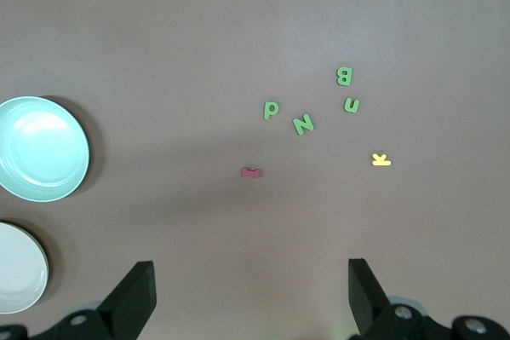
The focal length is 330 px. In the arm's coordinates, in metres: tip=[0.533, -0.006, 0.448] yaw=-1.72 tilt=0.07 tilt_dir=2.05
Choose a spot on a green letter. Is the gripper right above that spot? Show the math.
Green letter: pixel (298, 122)
Where the gripper would land: (279, 140)
Error right in the image: about 0.032 m
Error up in the image: about 0.033 m
Image right, in the arm's axes = (cos(yaw), sin(yaw)) = (cos(-1.72), sin(-1.72)) = (-0.149, -0.989)
Image up, in the arm's axes = (-sin(yaw), cos(yaw)) = (0.989, -0.149)
Move = error right * image right + error up * image up = 0.032 * (-0.149, -0.989) + 0.033 * (0.989, -0.149) = (0.028, -0.037) m
New position = tip + move = (0.533, -0.006) + (0.028, -0.037) = (0.561, -0.043) m
Length of the move = sqrt(0.028^2 + (-0.037)^2) = 0.046 m
Lined up (within 0.02 m)? 0.046 >= 0.02, so no
